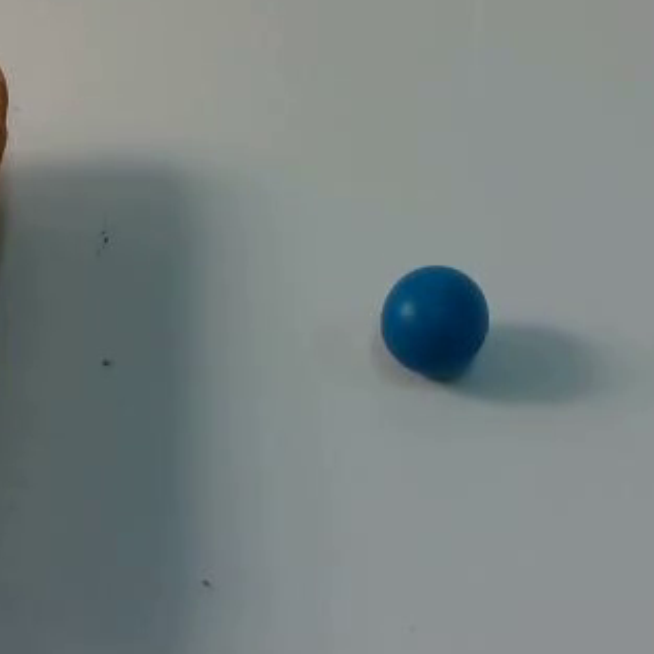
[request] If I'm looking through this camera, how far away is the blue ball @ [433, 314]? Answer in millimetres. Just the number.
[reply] 496
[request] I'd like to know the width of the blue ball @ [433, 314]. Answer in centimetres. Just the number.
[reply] 4.2
